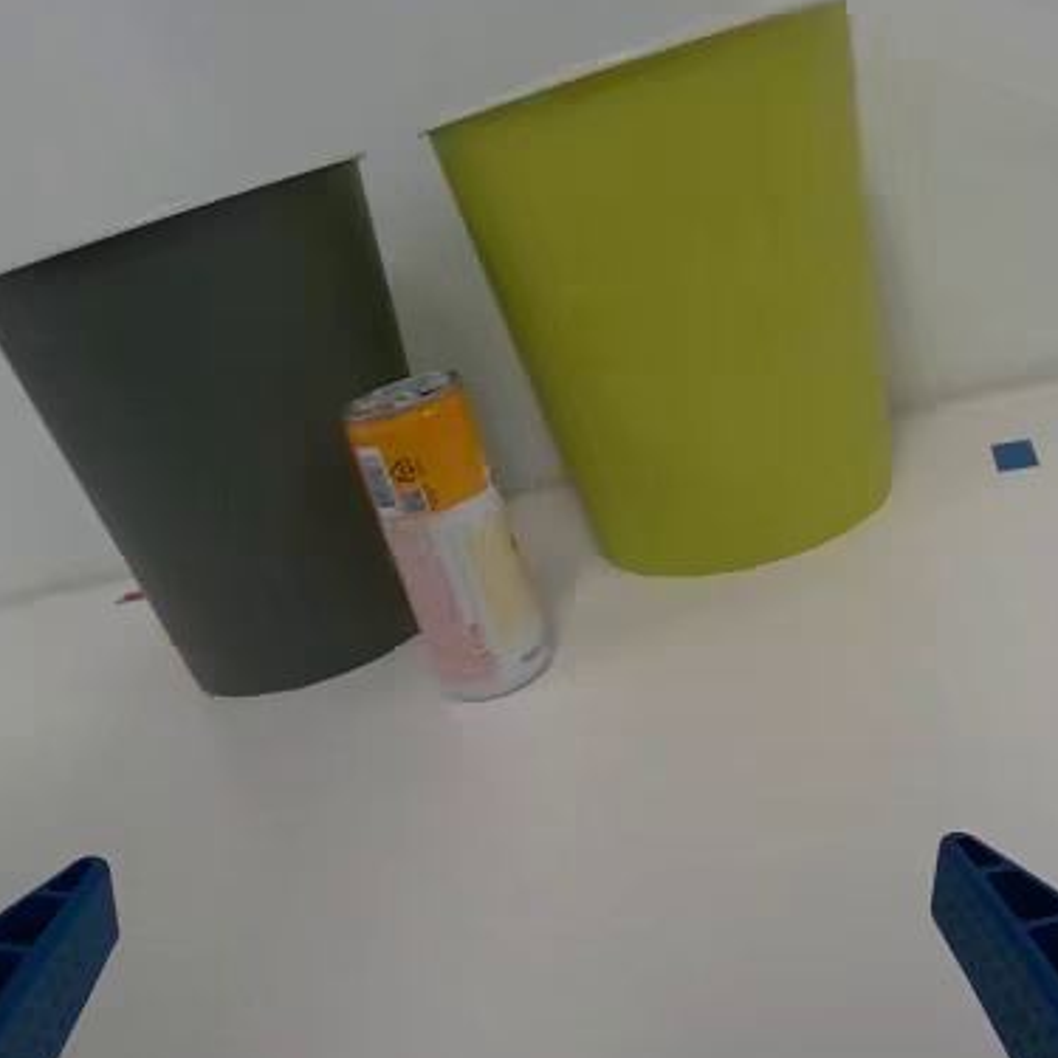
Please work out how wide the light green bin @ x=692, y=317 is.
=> ~16.5 centimetres
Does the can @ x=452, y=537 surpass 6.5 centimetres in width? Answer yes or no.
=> no
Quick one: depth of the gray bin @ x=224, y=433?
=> ~48.9 centimetres
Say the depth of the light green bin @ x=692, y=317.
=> ~46.5 centimetres
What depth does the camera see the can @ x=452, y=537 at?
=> ~44.7 centimetres
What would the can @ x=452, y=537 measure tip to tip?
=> ~13.9 centimetres
